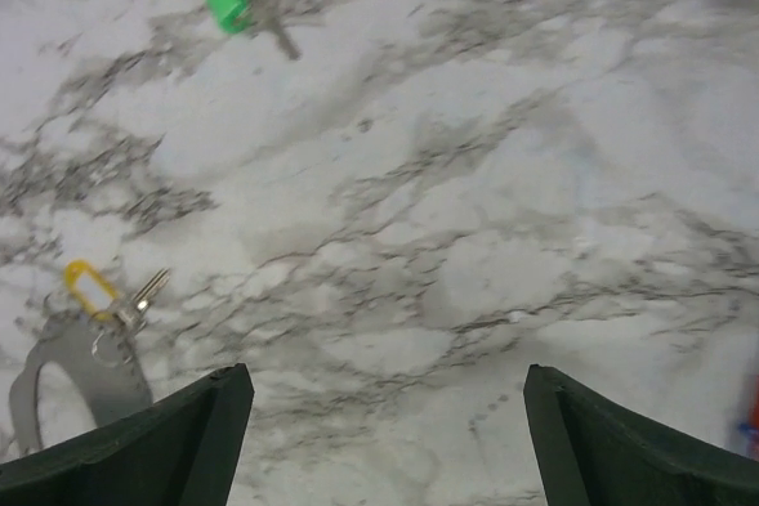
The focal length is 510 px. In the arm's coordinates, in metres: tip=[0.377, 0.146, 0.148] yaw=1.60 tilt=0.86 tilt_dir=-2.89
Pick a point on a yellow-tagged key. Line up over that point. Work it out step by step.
Yellow-tagged key: at (86, 283)
Spot straight below the gripper: (455, 339)
Gap right in the picture ≈ -0.244 m
Gap up in the picture ≈ 0.035 m
Picture right, in the arm's axes = (cos(yaw), sin(yaw)) = (cos(1.60), sin(1.60)) = (-0.029, 1.000)
Picture up, in the arm's axes = (-sin(yaw), cos(yaw)) = (-1.000, -0.029)
Move = gap right * picture right + gap up * picture up = -0.244 * (-0.029, 1.000) + 0.035 * (-1.000, -0.029) = (-0.028, -0.245) m
New position = tip + move = (0.377, 0.146) + (-0.028, -0.245) = (0.349, -0.099) m
Length of the move = sqrt((-0.028)^2 + (-0.245)^2) = 0.247 m
Lined up before the move (within 0.02 m)? 0.247 >= 0.02, so no
